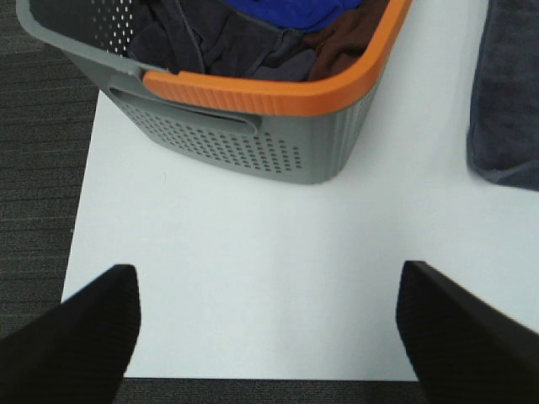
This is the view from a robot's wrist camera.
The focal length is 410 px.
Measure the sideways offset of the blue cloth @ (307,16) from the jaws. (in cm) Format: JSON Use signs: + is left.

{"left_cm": -4.9}

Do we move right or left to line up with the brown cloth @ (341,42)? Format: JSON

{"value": "right"}

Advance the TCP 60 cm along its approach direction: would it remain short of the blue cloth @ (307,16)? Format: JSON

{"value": false}

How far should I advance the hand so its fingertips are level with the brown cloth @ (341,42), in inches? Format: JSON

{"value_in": 11.4}

